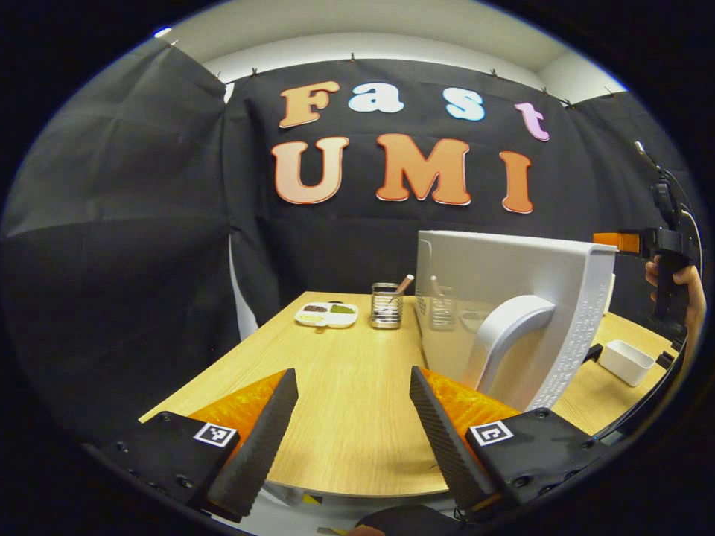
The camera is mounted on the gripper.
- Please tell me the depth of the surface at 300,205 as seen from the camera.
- It's roughly 916 mm from the lens.
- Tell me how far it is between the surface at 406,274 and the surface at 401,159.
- It comes to 519 mm.
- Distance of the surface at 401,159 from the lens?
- The surface at 401,159 sits about 823 mm away.
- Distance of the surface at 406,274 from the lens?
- Close to 951 mm.
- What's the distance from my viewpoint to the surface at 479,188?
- The camera is 816 mm from the surface at 479,188.
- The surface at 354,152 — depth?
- 835 mm from the camera.
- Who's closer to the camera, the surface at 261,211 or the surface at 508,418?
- The surface at 508,418 is nearer the lens.
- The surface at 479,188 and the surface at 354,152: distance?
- They're about 522 mm apart.
